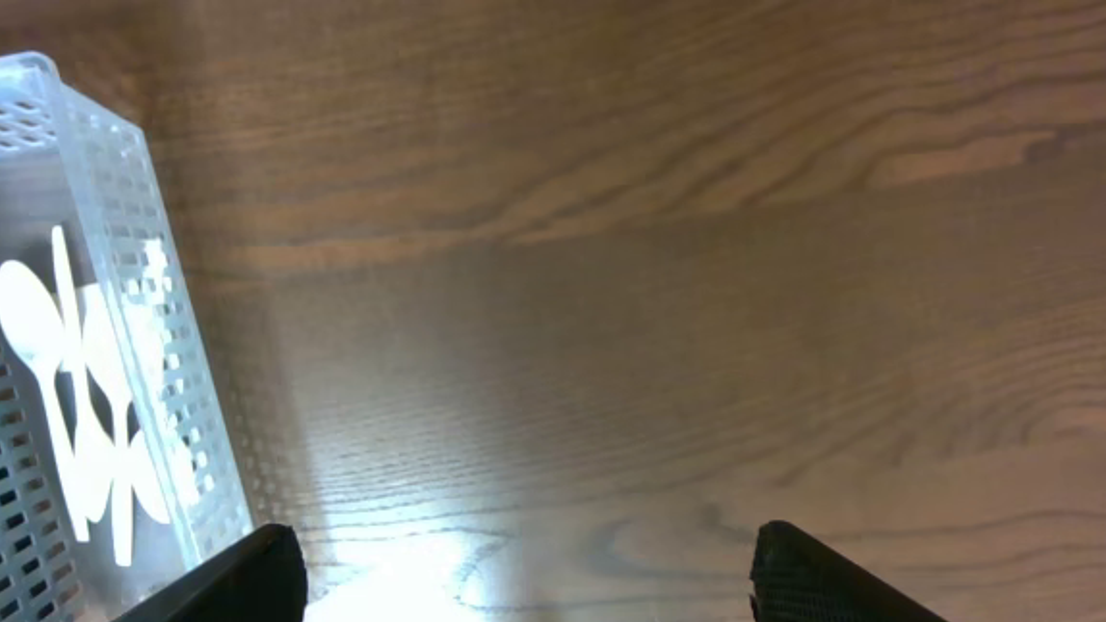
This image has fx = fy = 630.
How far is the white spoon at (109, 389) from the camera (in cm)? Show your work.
Real span: about 14.9 cm
Edge pixels: (95, 293), (132, 542)
Apparent span = sqrt((132 - 95)^2 + (542 - 293)^2) = 252 px
Depth = focal length * real span / apparent span = 630 * 14.9 / 252 = 37.2 cm
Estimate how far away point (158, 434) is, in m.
0.292
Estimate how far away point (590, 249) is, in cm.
37.3
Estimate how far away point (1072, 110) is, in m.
0.378
